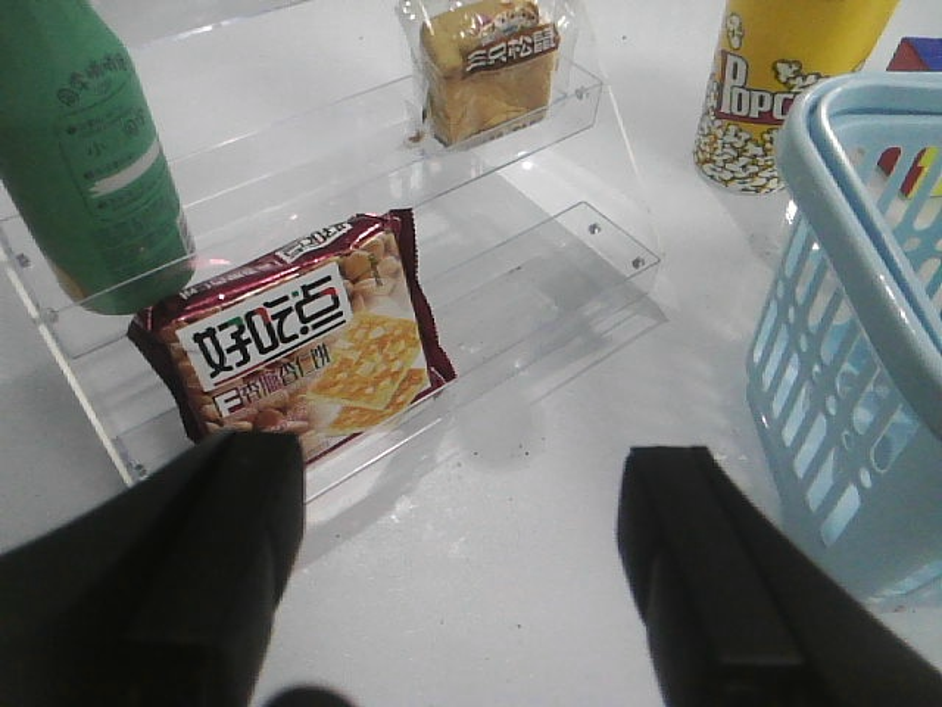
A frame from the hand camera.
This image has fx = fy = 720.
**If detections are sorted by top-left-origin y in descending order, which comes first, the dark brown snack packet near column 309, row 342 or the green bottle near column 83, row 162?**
The dark brown snack packet

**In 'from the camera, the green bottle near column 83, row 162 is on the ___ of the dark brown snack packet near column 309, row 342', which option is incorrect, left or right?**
Right

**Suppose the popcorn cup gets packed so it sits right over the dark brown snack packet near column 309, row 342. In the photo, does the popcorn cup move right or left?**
Left

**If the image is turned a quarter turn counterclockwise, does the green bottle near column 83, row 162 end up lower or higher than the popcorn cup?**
Lower

